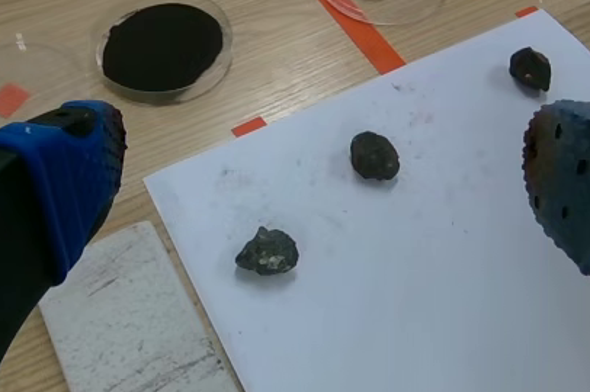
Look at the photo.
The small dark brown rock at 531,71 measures 2.7 cm across.
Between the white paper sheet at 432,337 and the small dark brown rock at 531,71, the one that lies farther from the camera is the small dark brown rock.
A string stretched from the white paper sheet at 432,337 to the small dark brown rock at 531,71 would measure 17.6 cm.
